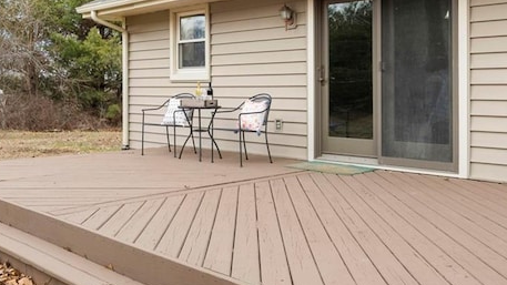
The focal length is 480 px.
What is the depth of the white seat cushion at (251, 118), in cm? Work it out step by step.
Opposite edges: (255, 101), (256, 132)
Actual size ≈ 31.4 cm
Size in pixels = √((256 − 255)² + (132 − 101)²) = 31 px
Depth = focal length × actual size ÷ size in pixels = 480 × 31.4 ÷ 31 = 486.2 cm
